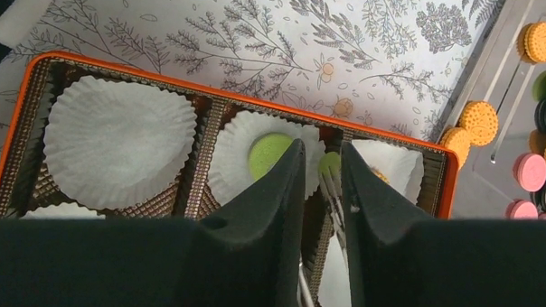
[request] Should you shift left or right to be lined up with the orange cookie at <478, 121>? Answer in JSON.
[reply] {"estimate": "right"}
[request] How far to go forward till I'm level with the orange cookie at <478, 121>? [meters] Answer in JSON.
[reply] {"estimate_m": 0.168}
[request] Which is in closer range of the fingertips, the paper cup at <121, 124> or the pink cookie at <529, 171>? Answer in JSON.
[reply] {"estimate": "paper cup"}
